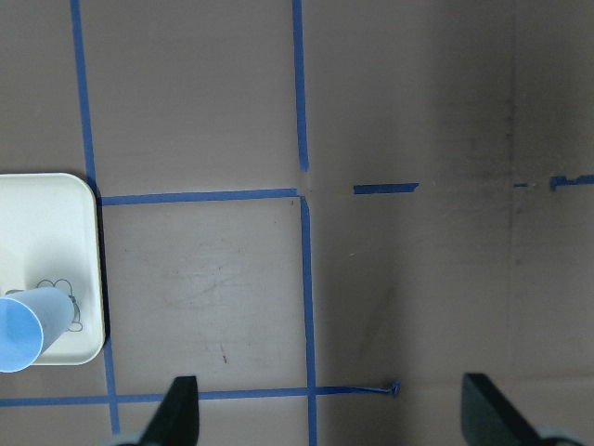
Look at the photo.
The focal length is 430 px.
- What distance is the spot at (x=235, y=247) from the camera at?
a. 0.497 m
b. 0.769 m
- a
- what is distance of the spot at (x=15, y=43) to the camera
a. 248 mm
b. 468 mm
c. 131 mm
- b
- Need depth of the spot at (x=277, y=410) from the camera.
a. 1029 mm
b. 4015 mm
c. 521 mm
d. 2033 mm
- c
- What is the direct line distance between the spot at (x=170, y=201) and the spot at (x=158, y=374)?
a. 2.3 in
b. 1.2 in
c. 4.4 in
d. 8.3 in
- d
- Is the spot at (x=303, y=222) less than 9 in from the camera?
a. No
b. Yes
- a
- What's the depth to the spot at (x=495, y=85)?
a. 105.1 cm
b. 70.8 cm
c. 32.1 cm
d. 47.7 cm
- d
